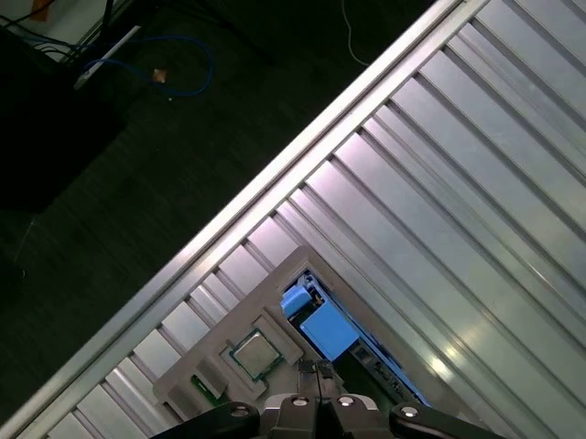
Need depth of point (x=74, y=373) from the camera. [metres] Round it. 0.35 metres
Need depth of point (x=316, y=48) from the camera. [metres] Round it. 1.19 metres
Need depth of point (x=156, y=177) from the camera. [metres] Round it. 1.18 metres
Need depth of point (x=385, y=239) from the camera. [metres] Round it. 0.35 metres
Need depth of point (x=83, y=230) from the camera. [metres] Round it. 1.18 metres
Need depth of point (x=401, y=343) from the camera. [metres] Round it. 0.35 metres
